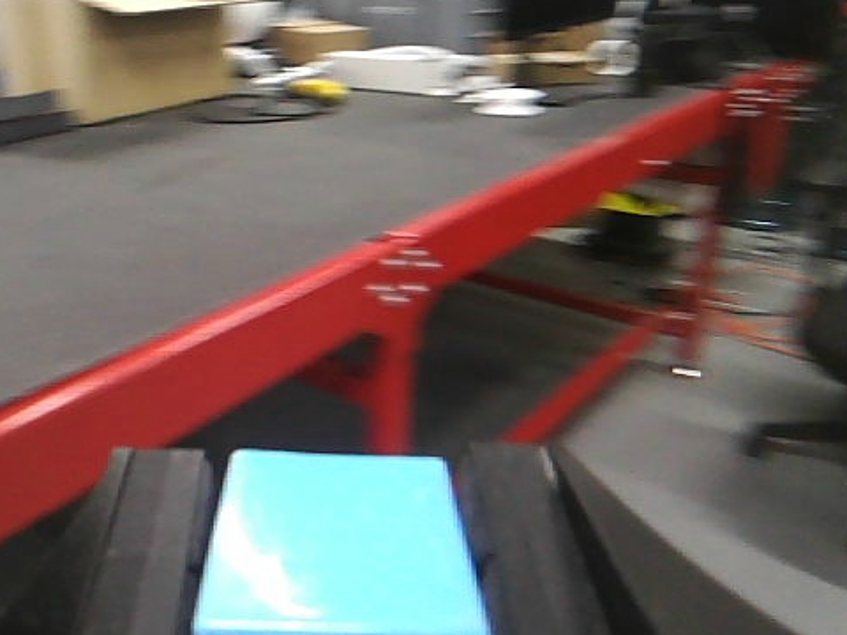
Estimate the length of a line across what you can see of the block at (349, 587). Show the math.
Physical span ~ 3.0 cm
Edges: (200, 587), (480, 587)
Span in the image = 480 - 200 = 280 px
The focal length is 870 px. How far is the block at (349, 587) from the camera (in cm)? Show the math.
Depth = focal length * physical span / span in the image = 870 * 3.0 / 280 = 9.3 cm
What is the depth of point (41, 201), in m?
1.279
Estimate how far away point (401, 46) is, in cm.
233.6
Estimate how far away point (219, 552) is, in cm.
9.7
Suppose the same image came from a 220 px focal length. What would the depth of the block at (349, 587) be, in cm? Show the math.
Depth = focal length * physical span / span in the image = 220 * 3.0 / 280 = 2.4 cm
